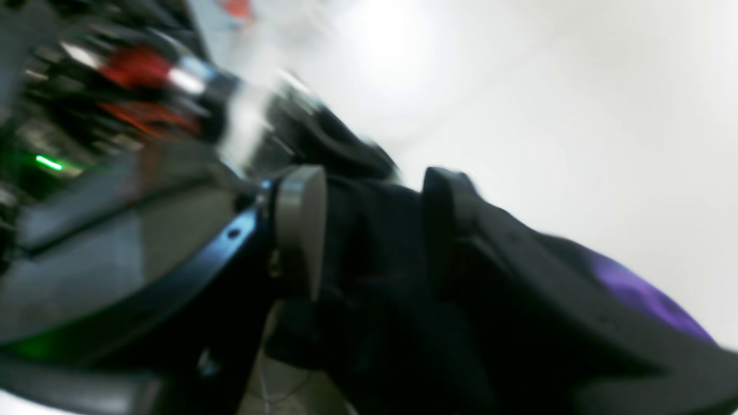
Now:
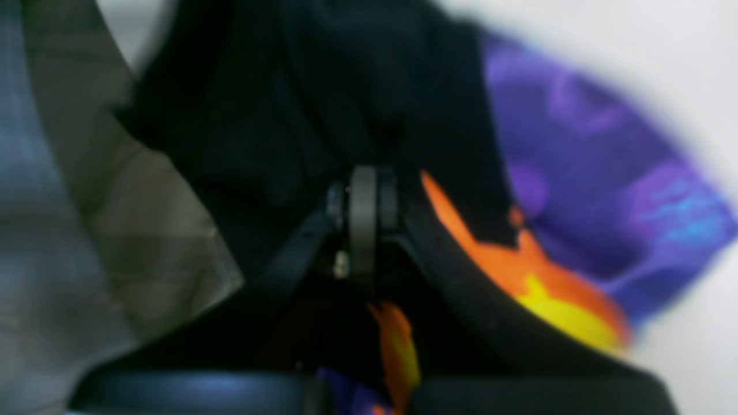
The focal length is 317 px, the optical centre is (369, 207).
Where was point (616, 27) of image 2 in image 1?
[671, 240]
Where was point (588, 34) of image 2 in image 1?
[648, 244]
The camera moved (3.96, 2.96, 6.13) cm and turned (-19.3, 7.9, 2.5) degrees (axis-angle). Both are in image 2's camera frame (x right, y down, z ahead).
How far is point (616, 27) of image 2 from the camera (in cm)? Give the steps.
In image 1: (671, 240)
Lens distortion: small
Corrected for the turn = (671, 240) rotated by (19.3, -7.9, -2.5) degrees = (602, 122)
Disparity in y = 122 - 27 = 95 px
Pixels from centre = 122 - 207 = -85 px
Depth = (focal length * move down - pixels from centre * move ahead) / disparity = (317 * 2.96 - (-85) * 6.13) / 95 = (938.32 - (-521.05)) / 95 = 1459.37 / 95 = 15.4 cm
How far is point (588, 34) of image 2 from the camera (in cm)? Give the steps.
In image 1: (648, 244)
Lens distortion: small
Corrected for the turn = (648, 244) rotated by (19.3, -7.9, -2.5) degrees = (583, 127)
Disparity in y = 127 - 34 = 93 px
Pixels from centre = 127 - 207 = -80 px
Depth = (focal length * move down - pixels from centre * move ahead) / disparity = (317 * 2.96 - (-80) * 6.13) / 93 = (938.32 - (-490.4)) / 93 = 1428.72 / 93 = 15.4 cm
